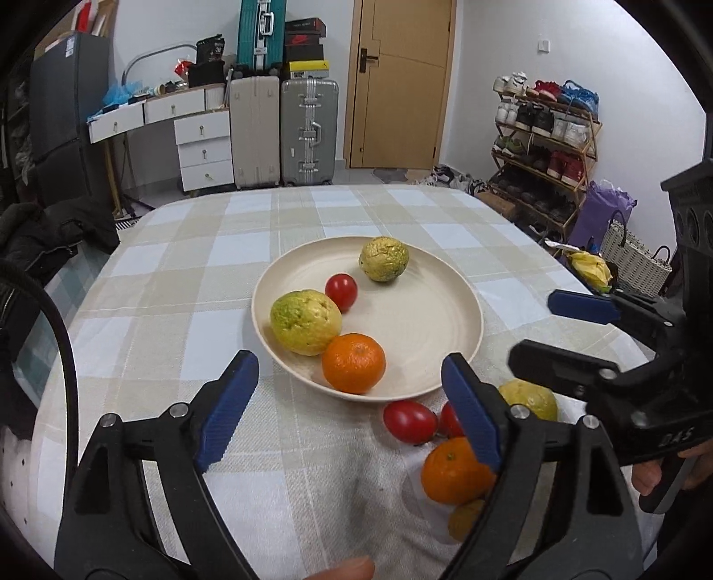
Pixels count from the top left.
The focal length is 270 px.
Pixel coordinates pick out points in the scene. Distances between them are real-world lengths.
Prompt: Give me the direct distance from the spot at pixel (184, 236) to the spot at pixel (360, 392).
Response: Roughly 38.3 cm

Prompt: The spot at pixel (524, 153) and the spot at pixel (291, 80): distance?
Response: Roughly 173.9 cm

Prompt: Kindly provide the distance between the spot at pixel (413, 217) and the spot at pixel (137, 381).
Response: Roughly 50.0 cm

Prompt: Tell me the distance between the camera and the spot at pixel (291, 80).
Response: Roughly 154.2 cm

Prompt: Depth estimate for the spot at pixel (137, 381), please.
Response: Roughly 19.0 cm

Prompt: Tell me how much more distant the spot at pixel (576, 276) is than the spot at pixel (184, 236).
Response: Roughly 35.9 cm

Prompt: Guess how far the spot at pixel (360, 392) is from the lens.
Response: Roughly 20.3 cm

Prompt: How much farther into the scene does the spot at pixel (524, 153) lie than the spot at pixel (413, 217)?
Response: Roughly 100.1 cm

